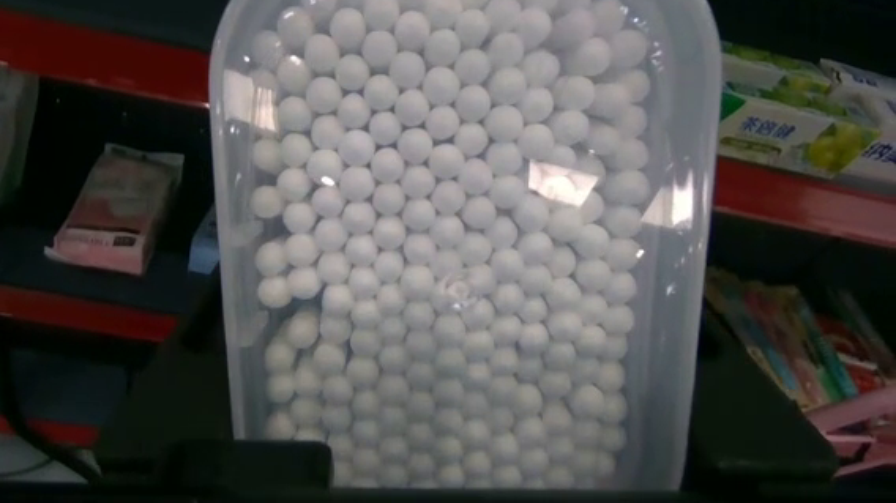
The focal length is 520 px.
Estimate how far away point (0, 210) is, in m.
0.713
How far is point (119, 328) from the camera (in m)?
0.657
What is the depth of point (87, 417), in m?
0.898
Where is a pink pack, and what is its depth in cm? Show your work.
Position in the image: (104, 240)
Opposite edges: (81, 192), (161, 224)
Apparent size = sqrt((161 - 81)^2 + (224 - 192)^2) = 86 px
Actual size ≈ 12.3 cm
Depth = focal length * actual size / apparent size = 520 * 12.3 / 86 = 74.4 cm
